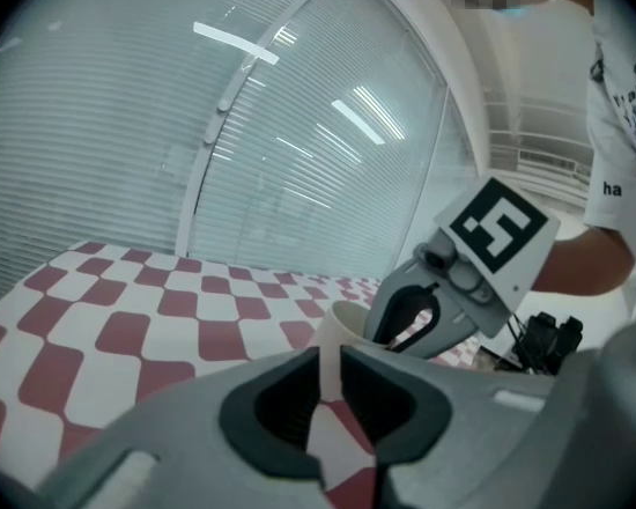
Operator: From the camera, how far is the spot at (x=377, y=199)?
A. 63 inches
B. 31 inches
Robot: B
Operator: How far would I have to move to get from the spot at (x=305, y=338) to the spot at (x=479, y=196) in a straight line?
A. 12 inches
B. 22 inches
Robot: A
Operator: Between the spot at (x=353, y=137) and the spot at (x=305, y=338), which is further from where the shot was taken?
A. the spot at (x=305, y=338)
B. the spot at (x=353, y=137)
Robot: B
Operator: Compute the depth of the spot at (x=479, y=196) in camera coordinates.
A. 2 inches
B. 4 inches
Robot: B
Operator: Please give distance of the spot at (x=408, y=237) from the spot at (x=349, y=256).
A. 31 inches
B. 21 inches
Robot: B
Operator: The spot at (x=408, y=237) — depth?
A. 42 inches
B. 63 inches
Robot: A
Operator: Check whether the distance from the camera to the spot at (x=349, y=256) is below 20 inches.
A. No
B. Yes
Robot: A
